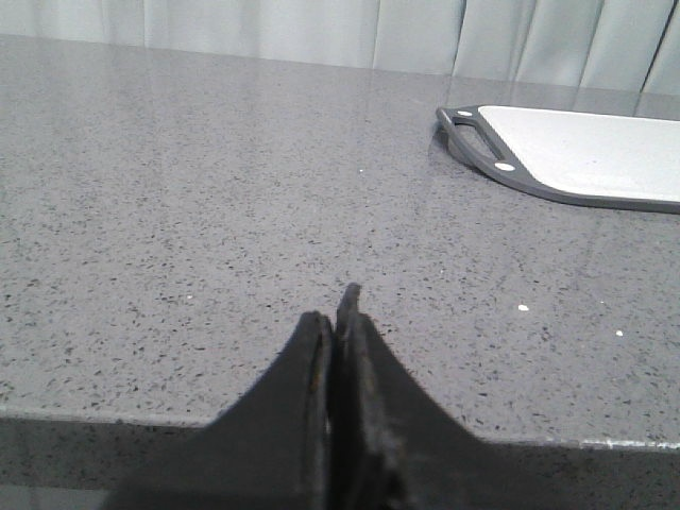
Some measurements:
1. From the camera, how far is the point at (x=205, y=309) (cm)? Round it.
In this image, the depth of the point at (x=205, y=309) is roughly 23 centimeters.
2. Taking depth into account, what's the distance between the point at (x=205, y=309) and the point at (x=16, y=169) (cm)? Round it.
Measured point to point, the point at (x=205, y=309) and the point at (x=16, y=169) are 20 centimeters apart.
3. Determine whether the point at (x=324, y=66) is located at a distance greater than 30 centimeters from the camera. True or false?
true
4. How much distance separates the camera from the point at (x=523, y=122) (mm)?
The point at (x=523, y=122) sits 527 millimeters from the camera.
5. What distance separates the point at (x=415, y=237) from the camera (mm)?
In this image, the depth of the point at (x=415, y=237) is roughly 308 millimeters.
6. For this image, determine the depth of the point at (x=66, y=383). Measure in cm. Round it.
The point at (x=66, y=383) is at a depth of 19 centimeters.
